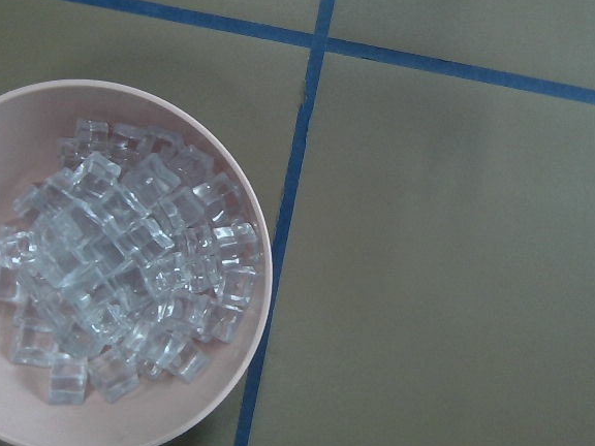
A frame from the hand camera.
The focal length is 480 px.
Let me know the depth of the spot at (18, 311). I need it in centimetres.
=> Approximately 30.5 centimetres.
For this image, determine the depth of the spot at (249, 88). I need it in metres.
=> 0.340 metres from the camera.
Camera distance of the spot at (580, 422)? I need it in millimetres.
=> Maybe 350 millimetres.
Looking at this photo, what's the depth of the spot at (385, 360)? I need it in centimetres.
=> Somewhere near 34.9 centimetres.
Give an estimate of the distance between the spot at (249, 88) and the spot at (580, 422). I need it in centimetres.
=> Roughly 34.5 centimetres.
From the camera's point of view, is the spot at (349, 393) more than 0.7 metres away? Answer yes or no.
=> no
